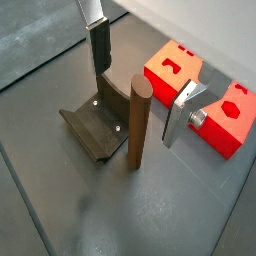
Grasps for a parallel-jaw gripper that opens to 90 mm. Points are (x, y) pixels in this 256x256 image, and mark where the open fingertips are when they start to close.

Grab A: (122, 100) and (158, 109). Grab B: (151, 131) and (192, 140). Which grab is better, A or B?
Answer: A

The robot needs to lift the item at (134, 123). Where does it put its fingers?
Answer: [[122, 104], [157, 110]]

